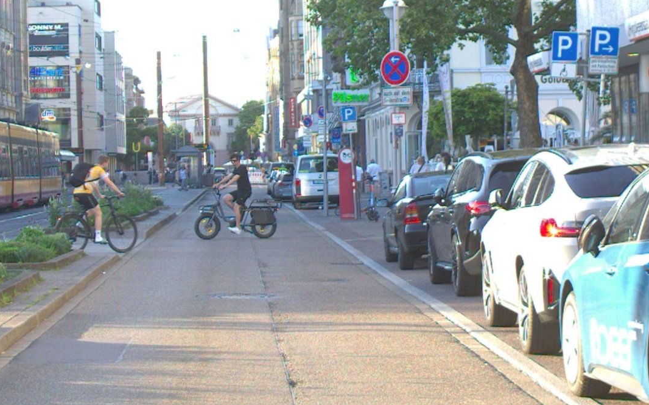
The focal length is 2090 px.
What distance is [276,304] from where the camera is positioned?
23.1 meters

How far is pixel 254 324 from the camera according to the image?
20.4 metres

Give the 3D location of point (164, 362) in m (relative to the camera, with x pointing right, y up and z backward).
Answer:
(-1.26, -1.25, -16.41)

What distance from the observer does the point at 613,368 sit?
1257 centimetres

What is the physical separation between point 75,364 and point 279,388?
2425 millimetres

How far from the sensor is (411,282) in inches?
1083

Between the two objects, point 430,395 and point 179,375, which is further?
point 179,375

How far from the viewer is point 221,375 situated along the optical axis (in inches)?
601

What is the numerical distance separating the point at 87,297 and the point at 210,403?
1106cm

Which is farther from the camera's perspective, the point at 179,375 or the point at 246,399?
the point at 179,375

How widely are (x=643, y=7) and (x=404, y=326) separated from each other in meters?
16.8

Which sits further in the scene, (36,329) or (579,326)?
(36,329)

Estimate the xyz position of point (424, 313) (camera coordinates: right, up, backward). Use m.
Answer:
(1.03, -1.14, -21.57)

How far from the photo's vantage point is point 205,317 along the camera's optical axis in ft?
69.8

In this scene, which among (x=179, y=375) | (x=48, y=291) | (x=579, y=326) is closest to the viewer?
(x=579, y=326)

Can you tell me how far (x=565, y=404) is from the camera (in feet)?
44.4

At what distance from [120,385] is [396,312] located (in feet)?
24.2

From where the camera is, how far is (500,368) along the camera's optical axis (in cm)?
1576

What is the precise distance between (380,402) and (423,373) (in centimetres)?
186

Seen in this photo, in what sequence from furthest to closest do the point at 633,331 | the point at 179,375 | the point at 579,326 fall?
1. the point at 179,375
2. the point at 579,326
3. the point at 633,331

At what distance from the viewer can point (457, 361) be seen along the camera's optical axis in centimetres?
1623

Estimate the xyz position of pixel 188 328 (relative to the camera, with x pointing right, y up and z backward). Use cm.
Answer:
(-130, -120, -1987)

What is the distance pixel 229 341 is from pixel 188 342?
366mm
